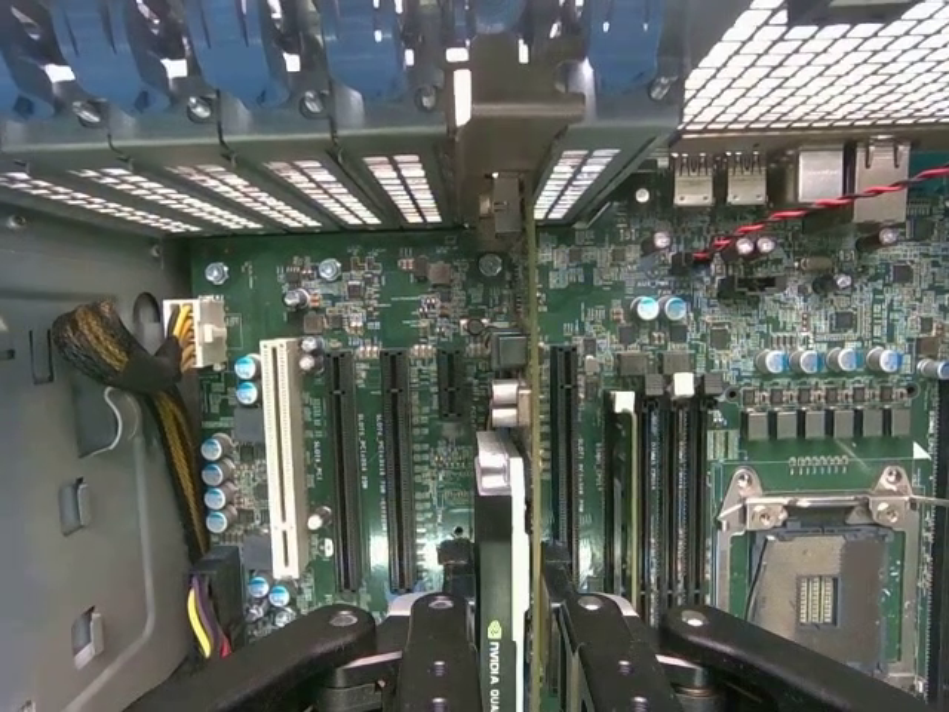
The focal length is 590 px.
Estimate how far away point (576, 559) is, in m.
0.22
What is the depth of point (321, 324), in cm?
21.5
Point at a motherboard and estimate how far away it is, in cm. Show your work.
Pixel: (739, 430)
Edge pixels: (201, 392), (936, 443)
Size in pixels = √((936 − 201)² + (443 − 392)²) = 737 px
Real size ≈ 27.6 cm
Distance = focal length × real size ÷ size in pixels = 590 × 27.6 ÷ 737 = 22.1 cm
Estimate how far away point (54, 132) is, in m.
0.10
